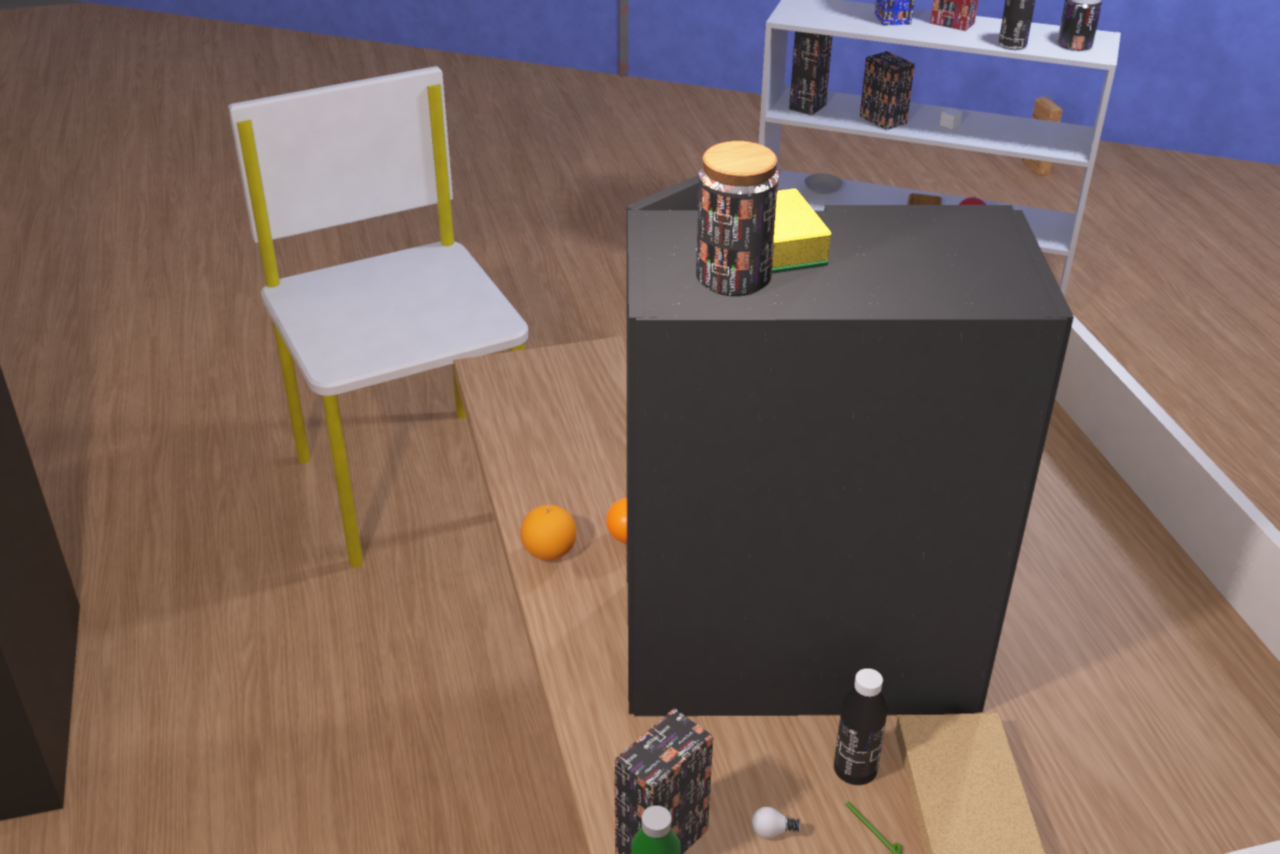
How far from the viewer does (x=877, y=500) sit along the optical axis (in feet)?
5.013

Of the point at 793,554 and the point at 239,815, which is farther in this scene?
the point at 239,815

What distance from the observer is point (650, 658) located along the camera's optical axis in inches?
65.93

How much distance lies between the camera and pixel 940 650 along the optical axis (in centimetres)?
167.2

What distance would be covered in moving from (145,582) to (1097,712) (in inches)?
74.54

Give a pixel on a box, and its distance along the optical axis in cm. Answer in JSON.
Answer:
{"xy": [665, 780], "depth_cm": 145.8}

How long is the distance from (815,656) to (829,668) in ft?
0.093

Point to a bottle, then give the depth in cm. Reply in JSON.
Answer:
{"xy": [861, 730], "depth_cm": 159.6}

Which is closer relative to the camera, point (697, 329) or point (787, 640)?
point (697, 329)

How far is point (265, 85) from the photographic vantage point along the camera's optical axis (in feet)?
15.629

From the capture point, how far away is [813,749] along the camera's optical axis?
5.569ft

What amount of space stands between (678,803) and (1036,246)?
28.35 inches

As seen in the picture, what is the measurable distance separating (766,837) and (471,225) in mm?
2697

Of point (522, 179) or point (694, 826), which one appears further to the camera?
point (522, 179)

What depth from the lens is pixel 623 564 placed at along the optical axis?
77.19 inches

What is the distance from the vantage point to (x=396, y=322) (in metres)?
2.725

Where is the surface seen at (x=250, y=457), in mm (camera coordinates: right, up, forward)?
(-878, -69, 3121)

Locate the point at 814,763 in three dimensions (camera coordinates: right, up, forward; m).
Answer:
(0.212, -0.409, 1.680)

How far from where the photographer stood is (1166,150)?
4401mm
